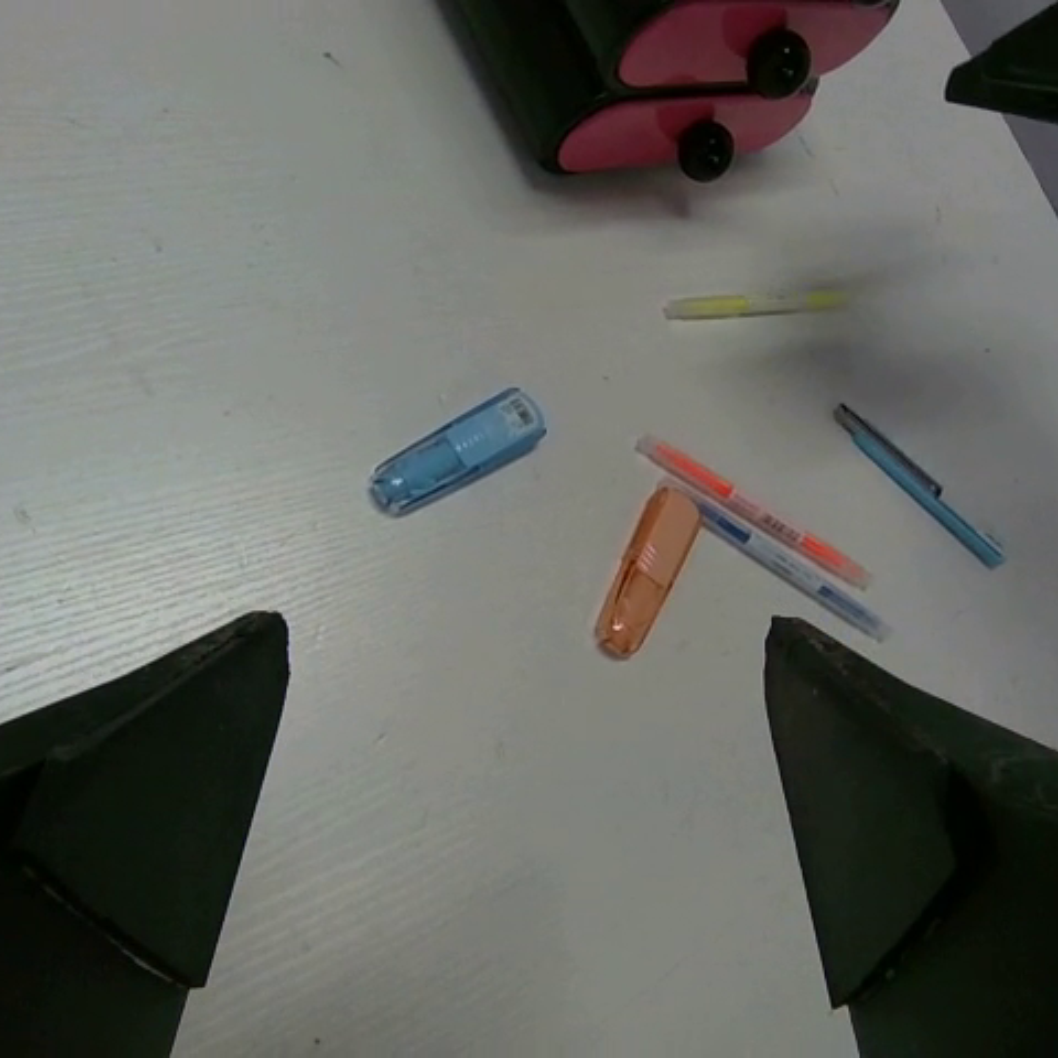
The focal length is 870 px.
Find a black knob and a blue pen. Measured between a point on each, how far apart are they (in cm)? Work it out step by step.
Black knob: pixel (776, 67), depth: about 41.0 cm
Blue pen: pixel (503, 428), depth: about 37.6 cm
Offset across the image: about 21.9 cm
Depth offset = 41.0 - 37.6 = 3.4 cm
Total distance = sqrt(offset across the image^2 + depth offset^2) = sqrt(21.9^2 + 3.4^2) = 22.2 cm
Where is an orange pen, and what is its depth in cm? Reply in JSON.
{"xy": [673, 461], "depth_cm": 42.9}
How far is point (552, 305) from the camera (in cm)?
42.9
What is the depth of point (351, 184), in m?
0.396
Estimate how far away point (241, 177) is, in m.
0.371
